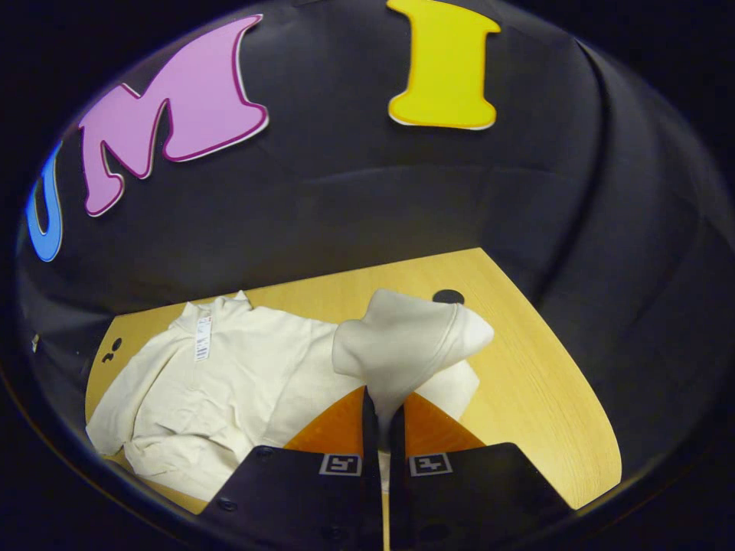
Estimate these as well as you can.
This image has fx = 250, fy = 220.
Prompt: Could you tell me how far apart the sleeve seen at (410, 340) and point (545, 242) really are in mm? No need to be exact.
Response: 502

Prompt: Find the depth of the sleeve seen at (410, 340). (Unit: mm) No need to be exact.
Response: 148

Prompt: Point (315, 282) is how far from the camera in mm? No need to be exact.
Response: 500

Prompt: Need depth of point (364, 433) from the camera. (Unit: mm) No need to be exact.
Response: 87

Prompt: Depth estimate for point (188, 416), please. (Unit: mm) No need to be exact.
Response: 240

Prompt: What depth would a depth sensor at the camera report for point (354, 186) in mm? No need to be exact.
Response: 362

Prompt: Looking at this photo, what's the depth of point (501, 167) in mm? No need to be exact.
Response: 368

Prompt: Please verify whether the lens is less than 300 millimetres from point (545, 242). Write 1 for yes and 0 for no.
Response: 0

